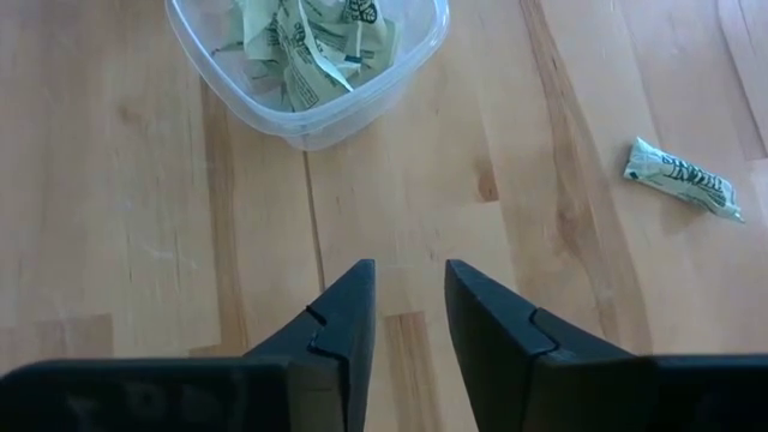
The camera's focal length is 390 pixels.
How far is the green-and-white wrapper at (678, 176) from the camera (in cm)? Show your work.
True span ≈ 5.2 cm
Edges: (630, 157), (735, 199)
Span in pixels = √((735 - 630)² + (199 - 157)²) = 113 px
Distance = focal length · true span / span in pixels = 390 · 5.2 / 113 = 17.9 cm
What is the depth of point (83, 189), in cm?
17.0
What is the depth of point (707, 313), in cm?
18.1
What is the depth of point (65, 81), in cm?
17.8
